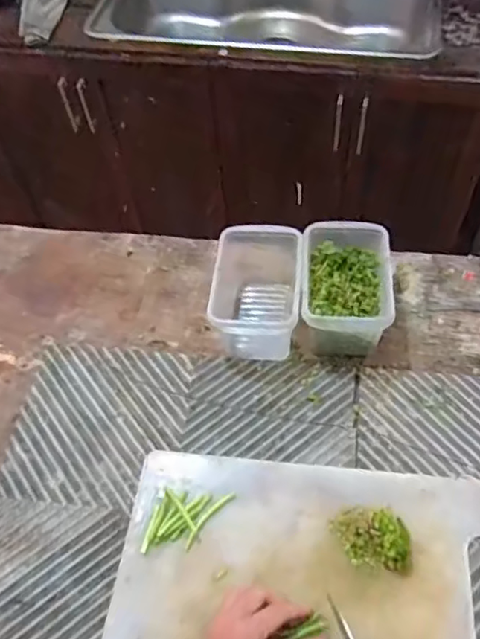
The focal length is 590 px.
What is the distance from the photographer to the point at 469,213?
1518 millimetres

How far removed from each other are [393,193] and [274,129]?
1.137ft

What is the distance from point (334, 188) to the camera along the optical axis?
5.008 feet

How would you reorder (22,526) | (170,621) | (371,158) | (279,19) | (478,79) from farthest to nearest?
(279,19) → (371,158) → (478,79) → (22,526) → (170,621)

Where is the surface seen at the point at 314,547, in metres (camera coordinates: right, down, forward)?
(0.076, 0.232, 0.604)

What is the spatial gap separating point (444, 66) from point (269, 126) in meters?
0.427

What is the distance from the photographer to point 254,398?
707 mm

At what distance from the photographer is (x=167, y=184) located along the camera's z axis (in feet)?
5.415

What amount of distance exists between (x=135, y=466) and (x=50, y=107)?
117.3 cm

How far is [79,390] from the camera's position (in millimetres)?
734

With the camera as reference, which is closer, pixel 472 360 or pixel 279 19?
pixel 472 360

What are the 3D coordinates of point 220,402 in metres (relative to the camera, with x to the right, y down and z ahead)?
(-0.023, 0.099, 0.707)

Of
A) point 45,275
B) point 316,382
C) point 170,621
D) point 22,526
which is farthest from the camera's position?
point 45,275

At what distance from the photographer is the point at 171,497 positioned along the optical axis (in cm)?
63.3

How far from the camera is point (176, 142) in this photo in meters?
1.553

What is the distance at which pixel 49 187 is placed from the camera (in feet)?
5.929

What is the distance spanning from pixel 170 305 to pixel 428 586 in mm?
457

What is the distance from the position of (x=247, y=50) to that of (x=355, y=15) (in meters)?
0.472

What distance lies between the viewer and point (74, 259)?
86.2 centimetres

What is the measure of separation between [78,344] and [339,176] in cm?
93.9

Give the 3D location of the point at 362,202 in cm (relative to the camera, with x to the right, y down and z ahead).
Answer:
(32.2, -30.8, 153.3)

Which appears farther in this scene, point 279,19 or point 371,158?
point 279,19

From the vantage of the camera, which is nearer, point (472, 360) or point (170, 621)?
point (170, 621)
